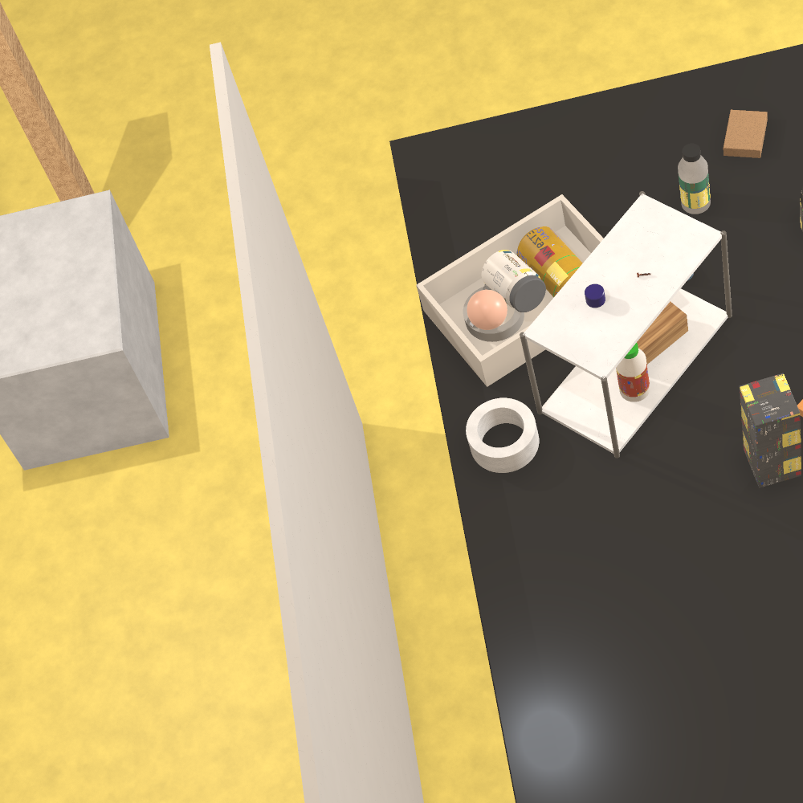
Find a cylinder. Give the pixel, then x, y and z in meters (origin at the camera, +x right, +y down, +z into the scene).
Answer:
(595, 295), at (0.298, -0.162, 3.014)

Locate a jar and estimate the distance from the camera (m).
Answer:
(548, 258), 3.286 m

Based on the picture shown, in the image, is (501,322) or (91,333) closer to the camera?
(501,322)

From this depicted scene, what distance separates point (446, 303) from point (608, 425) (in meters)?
0.383

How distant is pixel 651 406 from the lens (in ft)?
10.410

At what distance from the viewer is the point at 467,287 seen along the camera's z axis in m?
3.375

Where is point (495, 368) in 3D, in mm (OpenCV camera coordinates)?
(156, -54, 3238)

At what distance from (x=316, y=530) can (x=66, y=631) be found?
1.238m

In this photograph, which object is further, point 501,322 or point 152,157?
point 152,157

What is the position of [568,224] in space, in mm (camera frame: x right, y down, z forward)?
(289, -306, 3386)

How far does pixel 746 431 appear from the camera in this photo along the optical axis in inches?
118.96

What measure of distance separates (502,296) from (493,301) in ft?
0.104

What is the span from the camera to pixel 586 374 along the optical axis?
322.9 cm

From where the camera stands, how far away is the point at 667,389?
10.450 ft

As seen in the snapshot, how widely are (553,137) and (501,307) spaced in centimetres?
45.7

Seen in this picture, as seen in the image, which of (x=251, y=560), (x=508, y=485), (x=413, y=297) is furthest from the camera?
(x=413, y=297)

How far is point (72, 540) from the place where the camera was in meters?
4.328

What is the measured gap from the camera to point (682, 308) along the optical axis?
3.265 metres

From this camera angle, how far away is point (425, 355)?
14.522 feet
